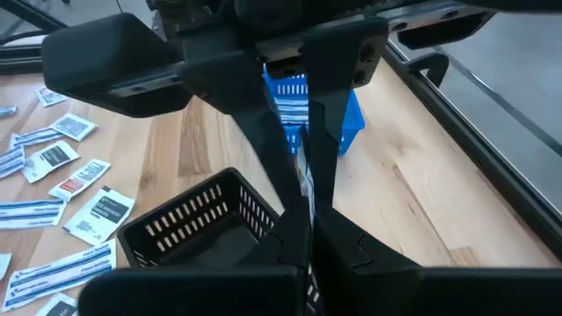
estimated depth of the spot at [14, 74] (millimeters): 501
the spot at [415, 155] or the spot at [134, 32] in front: spot at [134, 32]
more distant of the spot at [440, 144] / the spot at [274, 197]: spot at [440, 144]
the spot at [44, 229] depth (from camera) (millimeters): 291
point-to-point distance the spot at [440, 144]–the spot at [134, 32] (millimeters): 369
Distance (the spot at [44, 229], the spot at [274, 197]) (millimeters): 240
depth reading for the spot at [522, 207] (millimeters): 293
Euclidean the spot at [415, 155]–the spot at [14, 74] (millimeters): 674
